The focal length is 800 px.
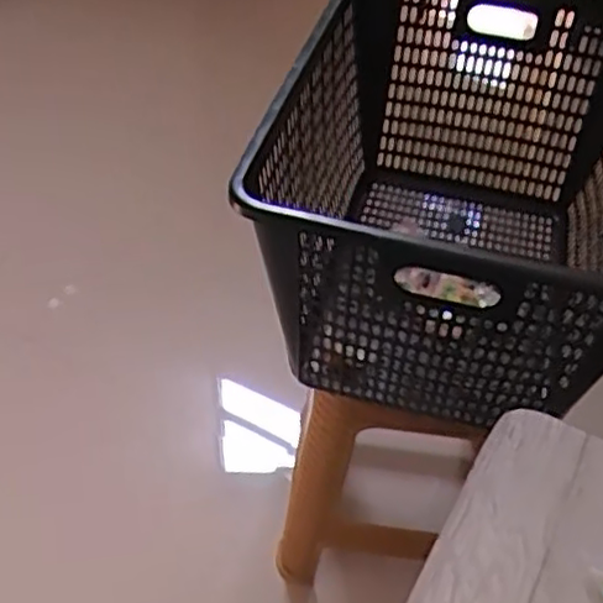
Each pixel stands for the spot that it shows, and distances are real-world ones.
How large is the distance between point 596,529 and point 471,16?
2.671 ft

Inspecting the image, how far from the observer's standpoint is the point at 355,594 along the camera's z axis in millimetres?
1290

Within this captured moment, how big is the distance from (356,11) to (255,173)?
456mm

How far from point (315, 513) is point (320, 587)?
160 millimetres

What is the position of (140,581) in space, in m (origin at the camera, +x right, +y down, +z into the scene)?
(-0.448, 0.779, 2.224)

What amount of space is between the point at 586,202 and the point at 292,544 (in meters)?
0.71

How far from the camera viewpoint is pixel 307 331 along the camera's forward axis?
0.89m

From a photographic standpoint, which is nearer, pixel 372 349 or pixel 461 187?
pixel 372 349

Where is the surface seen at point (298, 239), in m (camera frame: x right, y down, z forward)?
(-0.003, -0.057, 0.733)

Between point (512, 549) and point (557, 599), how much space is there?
4.1 cm

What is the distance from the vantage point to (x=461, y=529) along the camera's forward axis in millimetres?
544

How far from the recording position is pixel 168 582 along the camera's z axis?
7.341ft

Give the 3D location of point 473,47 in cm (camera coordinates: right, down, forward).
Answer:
(25.0, -36.8, 115.6)

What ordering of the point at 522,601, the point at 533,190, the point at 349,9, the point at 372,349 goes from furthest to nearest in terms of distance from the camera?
the point at 533,190 > the point at 349,9 > the point at 372,349 > the point at 522,601

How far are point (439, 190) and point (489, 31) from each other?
0.848ft

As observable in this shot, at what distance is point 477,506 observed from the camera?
1.811ft

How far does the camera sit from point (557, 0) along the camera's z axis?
106.5 centimetres

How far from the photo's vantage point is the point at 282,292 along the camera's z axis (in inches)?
32.96

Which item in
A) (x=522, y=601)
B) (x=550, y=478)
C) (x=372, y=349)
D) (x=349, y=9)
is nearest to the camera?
(x=522, y=601)

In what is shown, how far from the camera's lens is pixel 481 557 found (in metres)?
0.52

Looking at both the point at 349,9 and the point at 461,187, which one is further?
the point at 461,187

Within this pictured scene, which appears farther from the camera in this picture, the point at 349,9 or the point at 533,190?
the point at 533,190

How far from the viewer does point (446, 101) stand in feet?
3.96
